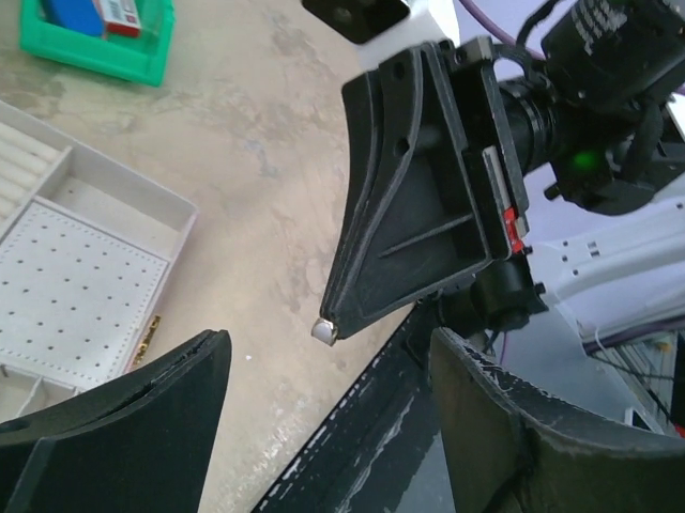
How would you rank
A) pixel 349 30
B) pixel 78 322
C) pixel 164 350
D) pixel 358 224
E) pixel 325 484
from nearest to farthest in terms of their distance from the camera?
pixel 358 224, pixel 349 30, pixel 78 322, pixel 164 350, pixel 325 484

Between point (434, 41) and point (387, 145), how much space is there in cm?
5.7

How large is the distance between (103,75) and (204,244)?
8.06 inches

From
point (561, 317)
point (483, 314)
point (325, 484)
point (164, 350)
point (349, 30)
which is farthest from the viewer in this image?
point (561, 317)

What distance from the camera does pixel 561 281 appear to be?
49.0cm

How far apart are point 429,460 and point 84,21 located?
57.2 centimetres

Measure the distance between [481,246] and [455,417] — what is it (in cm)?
11.0

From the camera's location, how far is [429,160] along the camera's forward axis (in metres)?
0.21

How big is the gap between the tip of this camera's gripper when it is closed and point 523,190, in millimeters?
120

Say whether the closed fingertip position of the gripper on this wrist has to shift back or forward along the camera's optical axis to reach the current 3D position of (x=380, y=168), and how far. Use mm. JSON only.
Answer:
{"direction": "forward", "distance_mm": 51}

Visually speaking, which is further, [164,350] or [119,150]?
[119,150]

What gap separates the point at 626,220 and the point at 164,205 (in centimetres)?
45.2

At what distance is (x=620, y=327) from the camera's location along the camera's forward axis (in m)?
0.78

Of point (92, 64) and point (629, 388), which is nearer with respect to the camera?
point (92, 64)

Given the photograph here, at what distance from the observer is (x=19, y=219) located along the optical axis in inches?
12.00

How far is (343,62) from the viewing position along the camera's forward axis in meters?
0.75

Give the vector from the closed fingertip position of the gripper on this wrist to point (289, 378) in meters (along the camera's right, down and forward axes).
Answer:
(-0.048, 0.094, 0.305)

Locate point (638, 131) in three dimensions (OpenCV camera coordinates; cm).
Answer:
(16.4, -6.9, 24.9)

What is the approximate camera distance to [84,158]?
0.35 metres

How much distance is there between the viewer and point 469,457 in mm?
99

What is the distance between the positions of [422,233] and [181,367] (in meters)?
0.12

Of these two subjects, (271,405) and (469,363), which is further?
(271,405)

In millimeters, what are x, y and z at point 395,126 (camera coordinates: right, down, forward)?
(23, -56, 197)

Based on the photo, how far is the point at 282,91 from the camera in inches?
24.75

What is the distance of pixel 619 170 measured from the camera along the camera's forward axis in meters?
0.27

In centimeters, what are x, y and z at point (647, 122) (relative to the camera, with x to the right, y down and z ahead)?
(16.5, -7.3, 24.4)

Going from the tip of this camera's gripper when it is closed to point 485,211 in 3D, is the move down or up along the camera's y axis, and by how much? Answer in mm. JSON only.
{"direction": "up", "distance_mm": 46}
